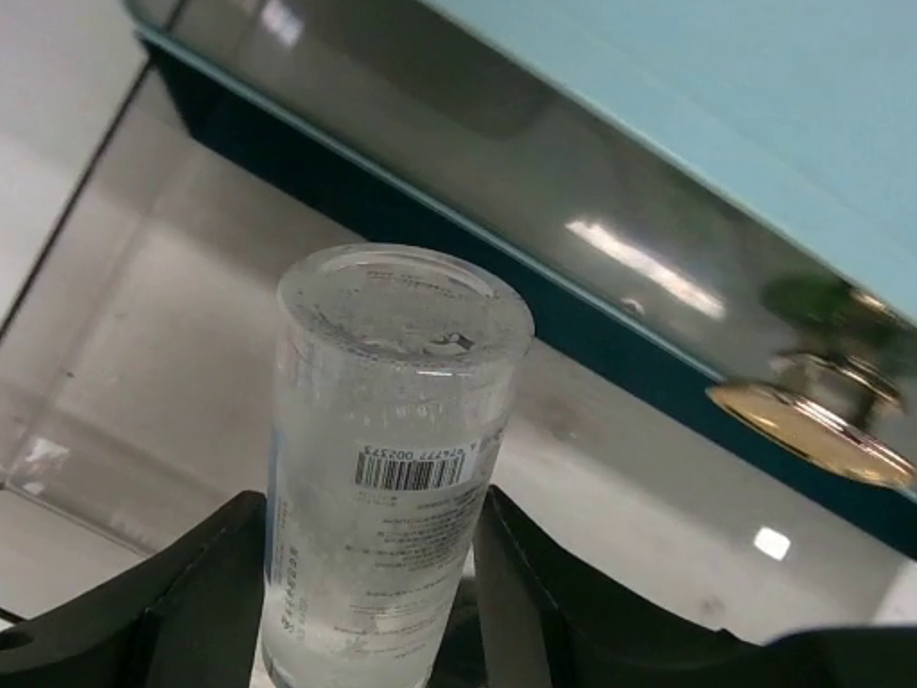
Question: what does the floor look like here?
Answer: it's a pale, shiny tiled floor with dark lines between the tiles.

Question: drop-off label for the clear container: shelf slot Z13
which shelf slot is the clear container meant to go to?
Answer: it's meant to go to shelf slot Z13.

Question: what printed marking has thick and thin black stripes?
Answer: a barcode with digits

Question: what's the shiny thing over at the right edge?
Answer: a round gold knob

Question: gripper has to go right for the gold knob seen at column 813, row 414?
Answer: Yes

